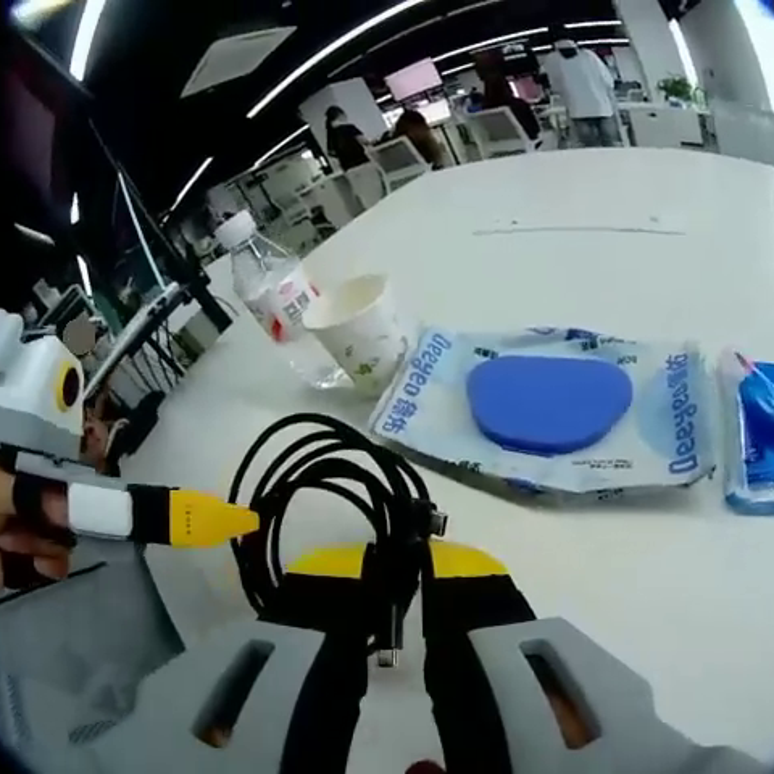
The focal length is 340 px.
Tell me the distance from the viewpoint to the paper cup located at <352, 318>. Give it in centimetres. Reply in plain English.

From the viewpoint of this photo, the paper cup located at <352, 318> is 21.7 cm away.

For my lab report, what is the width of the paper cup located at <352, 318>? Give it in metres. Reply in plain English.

The true width of the paper cup located at <352, 318> is 0.057 m.

